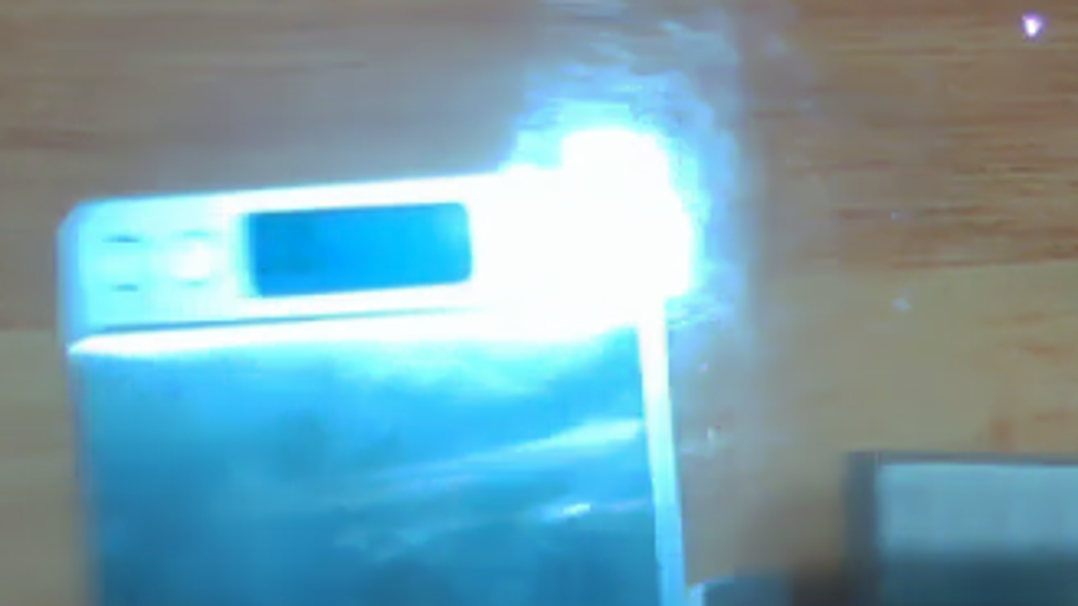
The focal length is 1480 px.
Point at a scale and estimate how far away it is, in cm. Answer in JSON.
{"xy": [371, 352], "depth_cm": 26.8}
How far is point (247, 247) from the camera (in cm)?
27.1
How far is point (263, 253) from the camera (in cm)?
27.1
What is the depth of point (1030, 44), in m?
0.286
